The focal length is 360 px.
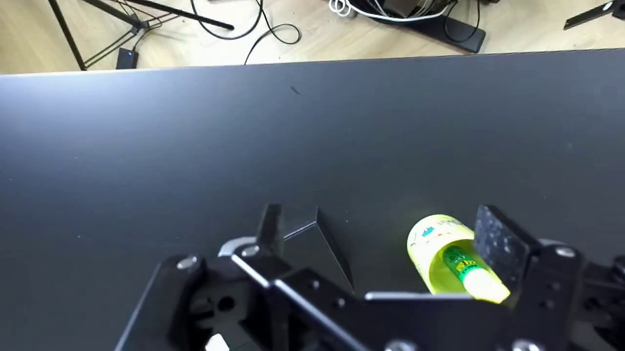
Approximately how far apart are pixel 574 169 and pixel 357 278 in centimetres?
32.4

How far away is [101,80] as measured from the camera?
475 millimetres

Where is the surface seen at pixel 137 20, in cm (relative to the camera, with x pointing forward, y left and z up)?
(113.0, 55.7, 49.6)

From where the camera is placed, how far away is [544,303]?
85 millimetres

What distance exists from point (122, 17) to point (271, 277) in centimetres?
122.1

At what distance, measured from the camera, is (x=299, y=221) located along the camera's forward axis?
1.543 ft

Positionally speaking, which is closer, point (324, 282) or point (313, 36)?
point (324, 282)

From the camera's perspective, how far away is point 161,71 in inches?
18.50

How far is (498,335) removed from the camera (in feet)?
0.255

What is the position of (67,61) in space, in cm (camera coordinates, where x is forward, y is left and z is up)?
(124.6, 85.7, 40.5)

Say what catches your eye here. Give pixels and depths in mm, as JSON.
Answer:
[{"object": "cup", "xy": [437, 239], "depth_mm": 411}]

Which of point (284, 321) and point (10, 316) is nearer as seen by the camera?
point (284, 321)

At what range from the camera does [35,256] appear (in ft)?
1.686

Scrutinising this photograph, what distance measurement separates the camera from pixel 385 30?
46.23 inches

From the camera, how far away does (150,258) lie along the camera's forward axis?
509mm

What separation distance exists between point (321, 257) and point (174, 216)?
0.724ft

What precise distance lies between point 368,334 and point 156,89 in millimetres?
480

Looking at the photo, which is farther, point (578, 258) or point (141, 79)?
point (141, 79)
